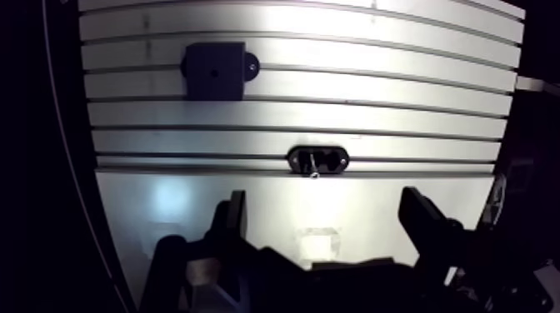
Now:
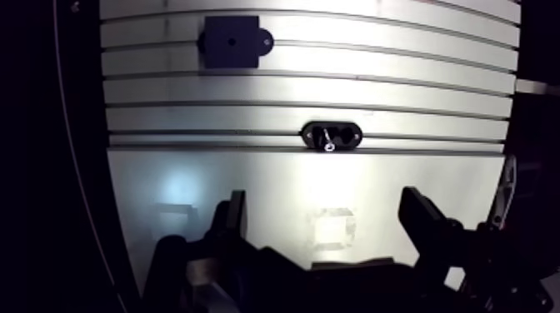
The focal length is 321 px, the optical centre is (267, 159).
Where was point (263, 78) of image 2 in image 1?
[249, 103]
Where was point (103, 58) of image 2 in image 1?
[86, 80]
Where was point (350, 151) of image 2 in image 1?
[337, 174]
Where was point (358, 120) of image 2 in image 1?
[346, 144]
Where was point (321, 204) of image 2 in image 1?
[306, 223]
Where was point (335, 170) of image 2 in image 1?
[321, 192]
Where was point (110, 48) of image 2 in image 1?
[92, 70]
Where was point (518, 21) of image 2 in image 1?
[520, 40]
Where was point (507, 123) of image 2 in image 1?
[499, 144]
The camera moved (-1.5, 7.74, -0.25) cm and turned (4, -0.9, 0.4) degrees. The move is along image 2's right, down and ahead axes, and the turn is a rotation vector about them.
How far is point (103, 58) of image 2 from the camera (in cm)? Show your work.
Match in image 1: (86, 80)
Lens distortion: too large to triangulate
Estimated depth ≈ 47.9 cm
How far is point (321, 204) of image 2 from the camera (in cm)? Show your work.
Match in image 1: (306, 223)
Lens distortion: small
Without the rotation = (306, 223) rotated by (-4, 0.9, -0.4) degrees = (312, 247)
Shift in y = 247 − 204 = 43 px
Pixels from centre = 247 − 159 = 88 px
Depth = (focal length × move down − pixels from centre × move ahead) / shift = (321 × 7.74 − 88 × (-0.25)) / 43 = (2484.54 − (-22)) / 43 = 2506.54 / 43 = 58.3 cm
